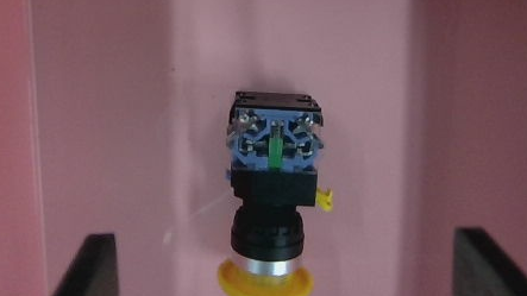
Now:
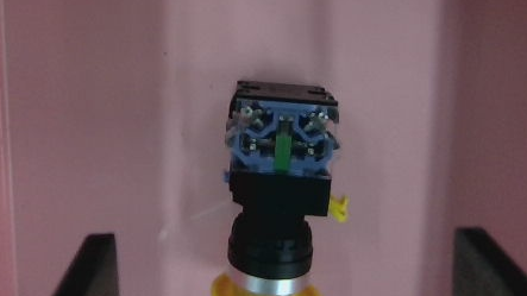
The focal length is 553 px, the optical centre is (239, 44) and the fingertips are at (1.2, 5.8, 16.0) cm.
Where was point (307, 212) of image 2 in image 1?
[298, 203]
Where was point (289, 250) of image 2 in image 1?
[283, 236]
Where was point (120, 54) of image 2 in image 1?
[134, 71]
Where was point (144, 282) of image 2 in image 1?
[158, 268]
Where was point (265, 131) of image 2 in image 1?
[260, 134]
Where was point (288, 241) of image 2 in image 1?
[282, 228]
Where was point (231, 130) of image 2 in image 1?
[231, 134]
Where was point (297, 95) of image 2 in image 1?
[287, 103]
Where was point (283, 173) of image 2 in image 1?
[276, 170]
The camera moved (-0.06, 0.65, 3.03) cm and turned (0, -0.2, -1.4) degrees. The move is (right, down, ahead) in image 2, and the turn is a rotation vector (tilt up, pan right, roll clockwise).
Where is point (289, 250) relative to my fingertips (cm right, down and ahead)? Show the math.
Match in image 1: (283, 236)
Lens distortion: small, but there's too little parallax to triangulate reliably
Depth ≈ 17.7 cm
Right of the camera = (x - centre x) × depth / focal length = (289 - 239) × 17.7 / 553 = 1.6 cm
Down from the camera = (y - centre y) × depth / focal length = (250 - 44) × 17.7 / 553 = 6.6 cm
From the fingertips = (right, down, depth) - fingertips = (1.6, 6.6, 17.7) - (1.2, 5.8, 16.0) = (0.4, 0.8, 1.7) cm
Between the fingers? no
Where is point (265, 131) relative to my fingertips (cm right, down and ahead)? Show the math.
Match in image 1: (260, 134)
Lens distortion: small
Without the rotation = (260, 134) rotated by (0, 0.2, 1.4) degrees = (260, 135)
Shift in x = 260 - 265 = -5 px, too small to triangulate
Depth ≈ 17.4 cm
Right of the camera = (x - centre x) × depth / focal length = (265 - 239) × 17.4 / 553 = 0.8 cm
Down from the camera = (y - centre y) × depth / focal length = (131 - 44) × 17.4 / 553 = 2.7 cm
From the fingertips = (right, down, depth) - fingertips = (0.8, 2.7, 17.4) - (1.2, 5.8, 16.0) = (-0.4, -3.1, 1.4) cm
Between the fingers? no
